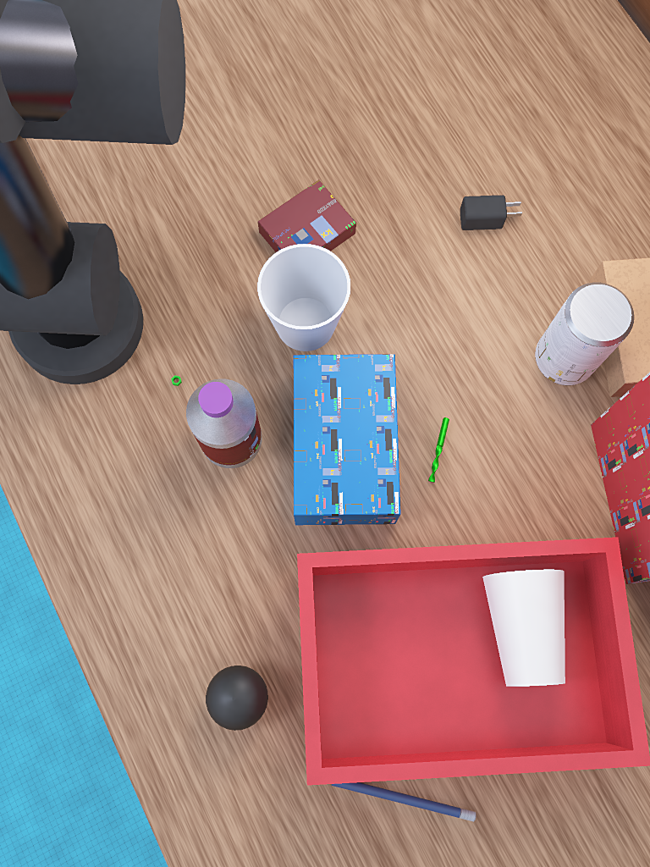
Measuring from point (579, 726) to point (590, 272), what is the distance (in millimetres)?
483

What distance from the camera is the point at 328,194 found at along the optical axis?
3.065ft

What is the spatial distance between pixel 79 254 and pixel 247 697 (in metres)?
0.43

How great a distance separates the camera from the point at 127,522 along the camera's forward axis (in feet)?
2.83

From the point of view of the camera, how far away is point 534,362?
91.1cm

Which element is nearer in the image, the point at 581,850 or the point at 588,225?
the point at 581,850

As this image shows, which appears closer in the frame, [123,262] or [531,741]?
[531,741]

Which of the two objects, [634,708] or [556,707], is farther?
[556,707]

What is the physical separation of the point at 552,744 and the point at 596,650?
99 mm

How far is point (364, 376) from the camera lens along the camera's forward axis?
2.761 feet

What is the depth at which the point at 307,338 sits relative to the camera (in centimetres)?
85.4

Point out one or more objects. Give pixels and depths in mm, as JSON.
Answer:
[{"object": "pen", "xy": [409, 800], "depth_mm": 785}, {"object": "cup", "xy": [304, 295], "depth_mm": 920}]

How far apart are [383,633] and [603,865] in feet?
0.95

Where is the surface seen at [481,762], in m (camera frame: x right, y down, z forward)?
(0.137, 0.286, 0.732)

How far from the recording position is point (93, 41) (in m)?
0.56

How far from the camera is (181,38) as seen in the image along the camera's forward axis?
0.64 meters

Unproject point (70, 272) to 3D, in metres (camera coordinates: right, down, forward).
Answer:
(-0.228, -0.144, 0.753)

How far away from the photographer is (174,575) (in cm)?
84.8
